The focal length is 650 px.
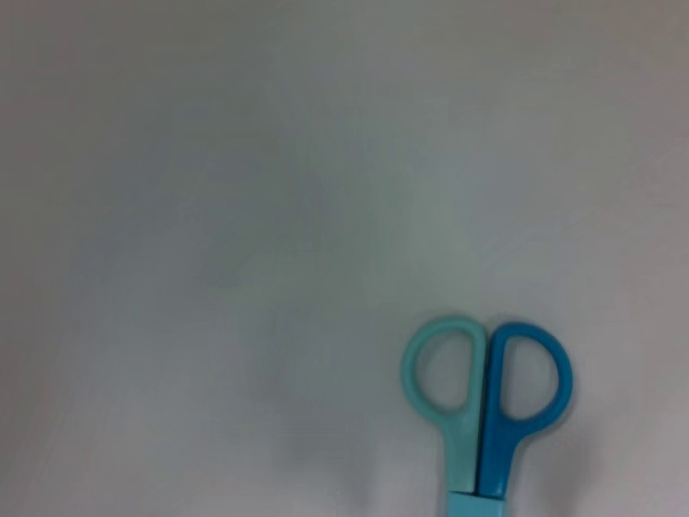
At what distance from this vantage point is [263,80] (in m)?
0.221

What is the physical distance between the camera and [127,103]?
22.5cm

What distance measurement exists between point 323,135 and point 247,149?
26mm

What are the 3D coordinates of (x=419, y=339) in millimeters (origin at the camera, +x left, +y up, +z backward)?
(-22, -25, -207)

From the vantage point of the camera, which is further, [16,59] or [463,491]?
[16,59]

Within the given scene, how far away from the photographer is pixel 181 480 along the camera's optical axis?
218 mm

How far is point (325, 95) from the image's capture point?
0.716ft

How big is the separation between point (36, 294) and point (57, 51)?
8.5 centimetres

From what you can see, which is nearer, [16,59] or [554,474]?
[554,474]

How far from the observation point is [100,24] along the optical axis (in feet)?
0.747

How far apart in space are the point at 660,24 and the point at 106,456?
0.229m

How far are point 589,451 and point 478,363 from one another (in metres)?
0.044

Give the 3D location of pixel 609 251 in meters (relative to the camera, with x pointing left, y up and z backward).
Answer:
(-0.081, 0.003, -0.207)

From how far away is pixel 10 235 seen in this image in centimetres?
22.8

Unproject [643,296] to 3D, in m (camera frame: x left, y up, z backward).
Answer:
(-0.091, -0.011, -0.205)

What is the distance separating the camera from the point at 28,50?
0.230m

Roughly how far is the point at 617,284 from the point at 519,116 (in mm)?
62

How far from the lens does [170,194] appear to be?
22.3cm

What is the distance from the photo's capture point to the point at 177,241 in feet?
0.727

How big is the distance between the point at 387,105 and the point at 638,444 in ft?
0.438
